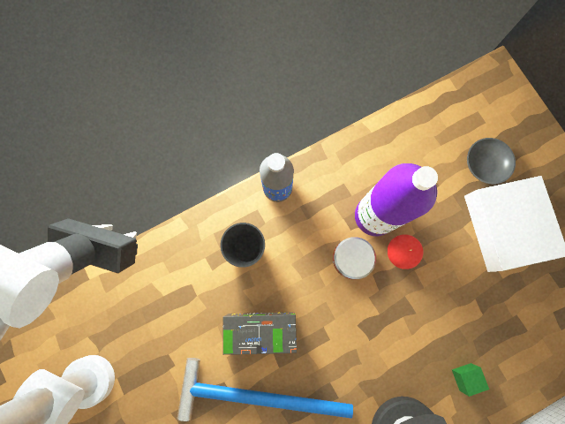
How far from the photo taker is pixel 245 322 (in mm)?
736

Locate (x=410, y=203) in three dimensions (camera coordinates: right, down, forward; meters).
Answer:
(0.189, -0.012, 0.590)

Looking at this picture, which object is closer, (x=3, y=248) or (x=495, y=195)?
(x=3, y=248)

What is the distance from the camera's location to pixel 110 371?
780 mm

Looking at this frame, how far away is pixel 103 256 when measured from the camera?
55.2 centimetres

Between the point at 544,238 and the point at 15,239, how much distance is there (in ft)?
6.428

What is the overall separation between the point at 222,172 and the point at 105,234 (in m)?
1.265

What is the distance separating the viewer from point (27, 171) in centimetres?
182.0

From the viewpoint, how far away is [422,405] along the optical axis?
0.752 m

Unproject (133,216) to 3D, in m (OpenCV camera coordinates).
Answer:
(-0.664, 0.022, 1.781)

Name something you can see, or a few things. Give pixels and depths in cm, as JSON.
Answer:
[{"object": "bottle", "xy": [397, 199], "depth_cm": 59.7}, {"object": "cup", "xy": [242, 245], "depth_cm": 83.7}]

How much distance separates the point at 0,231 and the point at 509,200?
6.453 feet

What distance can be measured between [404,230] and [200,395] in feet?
1.725

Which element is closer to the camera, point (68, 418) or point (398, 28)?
point (68, 418)

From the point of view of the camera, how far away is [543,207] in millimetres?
796

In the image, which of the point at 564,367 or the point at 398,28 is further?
the point at 398,28

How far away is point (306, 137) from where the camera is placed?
184.8 cm

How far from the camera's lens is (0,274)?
0.421m
